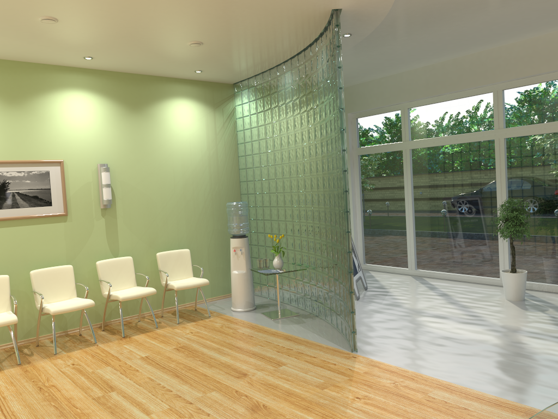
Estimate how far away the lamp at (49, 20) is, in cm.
447.8
